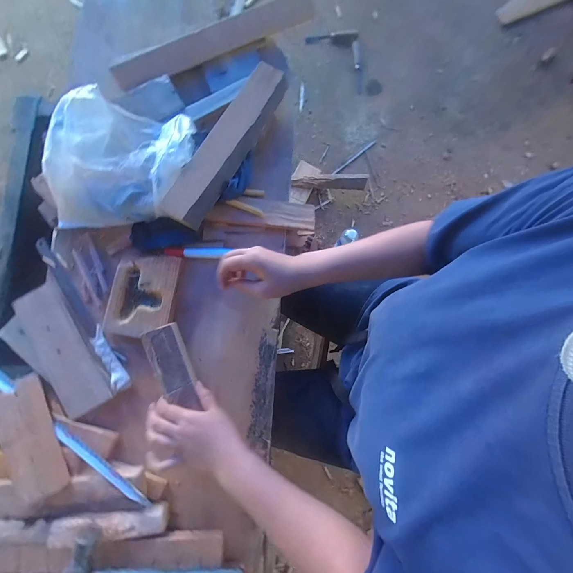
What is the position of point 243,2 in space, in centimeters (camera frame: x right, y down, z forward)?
(-22.1, -145.6, 137.0)

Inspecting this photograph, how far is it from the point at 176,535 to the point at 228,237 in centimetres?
47.4

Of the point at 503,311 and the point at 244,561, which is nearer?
the point at 503,311

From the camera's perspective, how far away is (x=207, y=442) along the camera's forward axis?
1.251 ft

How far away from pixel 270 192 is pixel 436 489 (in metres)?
0.47

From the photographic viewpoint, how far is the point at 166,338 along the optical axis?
1.361 ft

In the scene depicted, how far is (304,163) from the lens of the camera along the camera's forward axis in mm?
1215

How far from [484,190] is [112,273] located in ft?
5.40

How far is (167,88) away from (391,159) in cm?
109.6

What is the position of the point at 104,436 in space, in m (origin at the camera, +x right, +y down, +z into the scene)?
(-0.294, 0.242, 0.431)

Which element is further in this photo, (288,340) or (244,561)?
(288,340)

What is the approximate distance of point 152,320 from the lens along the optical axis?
453 millimetres

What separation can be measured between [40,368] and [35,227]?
0.881 ft

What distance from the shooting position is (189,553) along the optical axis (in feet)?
1.29

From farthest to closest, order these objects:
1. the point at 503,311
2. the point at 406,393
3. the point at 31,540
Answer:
the point at 31,540
the point at 406,393
the point at 503,311

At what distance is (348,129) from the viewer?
51.31 inches

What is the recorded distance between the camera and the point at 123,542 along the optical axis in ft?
1.30

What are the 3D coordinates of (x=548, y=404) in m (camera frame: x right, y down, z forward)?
(0.153, 0.069, 0.156)

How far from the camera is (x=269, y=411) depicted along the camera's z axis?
455 mm

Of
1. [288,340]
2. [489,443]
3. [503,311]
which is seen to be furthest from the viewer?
[288,340]

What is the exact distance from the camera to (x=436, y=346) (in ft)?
0.76

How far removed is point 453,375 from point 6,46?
244.7 cm

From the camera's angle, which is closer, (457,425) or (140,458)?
(457,425)
